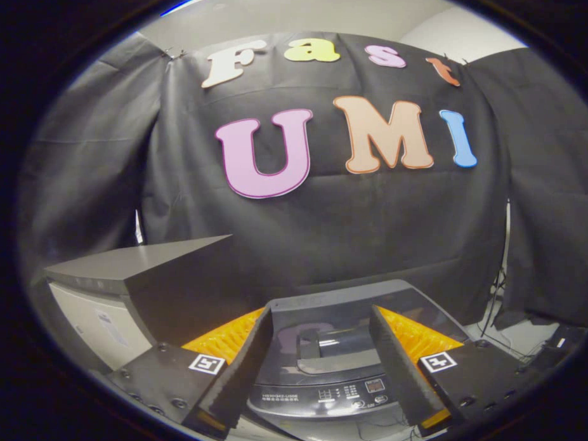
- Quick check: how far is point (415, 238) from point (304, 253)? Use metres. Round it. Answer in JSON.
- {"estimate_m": 0.33}
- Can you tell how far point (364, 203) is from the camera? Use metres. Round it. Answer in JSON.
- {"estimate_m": 0.54}
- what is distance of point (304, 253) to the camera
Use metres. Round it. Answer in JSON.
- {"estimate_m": 0.55}
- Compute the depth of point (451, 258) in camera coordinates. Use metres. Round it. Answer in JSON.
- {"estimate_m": 0.53}
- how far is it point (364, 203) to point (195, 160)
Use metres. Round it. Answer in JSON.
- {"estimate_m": 0.52}
